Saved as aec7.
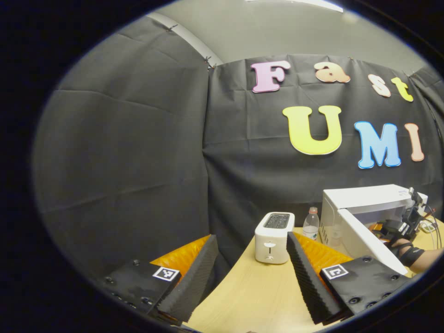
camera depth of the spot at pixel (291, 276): 0.336 meters.
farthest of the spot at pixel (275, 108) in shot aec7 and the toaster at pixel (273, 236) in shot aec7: The spot at pixel (275, 108) in shot aec7.
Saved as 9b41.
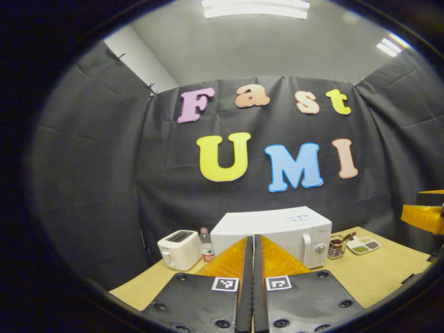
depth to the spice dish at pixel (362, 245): 0.380 meters.
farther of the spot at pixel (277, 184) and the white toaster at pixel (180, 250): The spot at pixel (277, 184).
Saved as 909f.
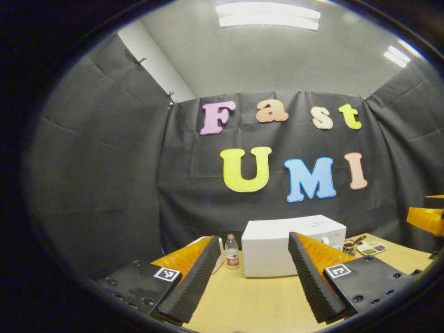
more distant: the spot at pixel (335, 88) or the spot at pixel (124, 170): The spot at pixel (335, 88).
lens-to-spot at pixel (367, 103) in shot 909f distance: 0.826 meters.
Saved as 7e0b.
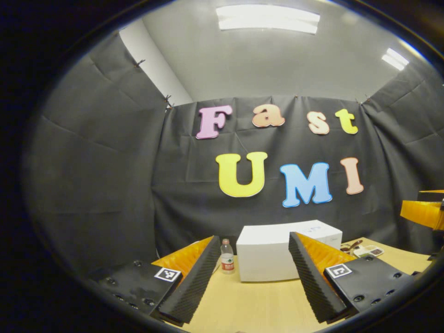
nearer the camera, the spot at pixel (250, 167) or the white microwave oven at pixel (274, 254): The white microwave oven at pixel (274, 254).
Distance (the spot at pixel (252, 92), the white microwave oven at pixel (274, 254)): 2.773 meters.
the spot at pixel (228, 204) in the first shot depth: 0.863 meters.
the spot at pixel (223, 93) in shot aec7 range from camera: 0.913 meters.
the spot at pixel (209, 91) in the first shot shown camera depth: 0.941 meters.
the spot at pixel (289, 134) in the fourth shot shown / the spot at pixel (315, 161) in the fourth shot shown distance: 0.306 meters.
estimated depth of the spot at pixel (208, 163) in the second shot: 0.932 meters.
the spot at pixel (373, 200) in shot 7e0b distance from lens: 0.655 meters.
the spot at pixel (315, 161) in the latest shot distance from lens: 0.902 meters.
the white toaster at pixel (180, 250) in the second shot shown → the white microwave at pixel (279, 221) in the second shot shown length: 0.450 meters.
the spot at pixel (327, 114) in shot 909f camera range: 0.947 meters.
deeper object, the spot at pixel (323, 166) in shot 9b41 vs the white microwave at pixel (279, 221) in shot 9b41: The spot at pixel (323, 166) in shot 9b41.
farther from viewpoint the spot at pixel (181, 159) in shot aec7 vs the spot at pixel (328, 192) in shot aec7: The spot at pixel (181, 159) in shot aec7.
